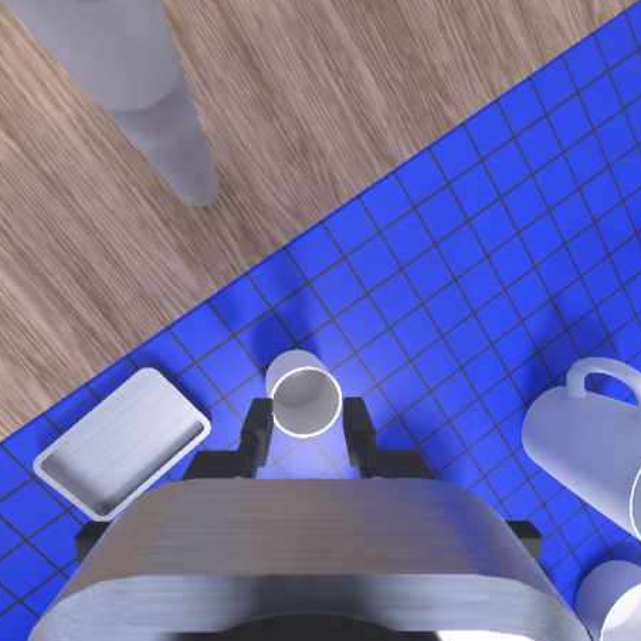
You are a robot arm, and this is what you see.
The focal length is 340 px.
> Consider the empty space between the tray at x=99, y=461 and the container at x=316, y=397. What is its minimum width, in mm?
38
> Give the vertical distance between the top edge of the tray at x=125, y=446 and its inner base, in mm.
8
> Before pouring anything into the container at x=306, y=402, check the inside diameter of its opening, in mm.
37
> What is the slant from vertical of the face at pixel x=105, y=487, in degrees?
90
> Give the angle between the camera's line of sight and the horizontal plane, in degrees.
74
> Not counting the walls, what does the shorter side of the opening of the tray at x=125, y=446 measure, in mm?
49
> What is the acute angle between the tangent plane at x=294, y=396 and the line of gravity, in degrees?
90
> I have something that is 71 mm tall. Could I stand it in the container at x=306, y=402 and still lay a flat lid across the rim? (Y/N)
N
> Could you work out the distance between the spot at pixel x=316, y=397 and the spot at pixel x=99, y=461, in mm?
136
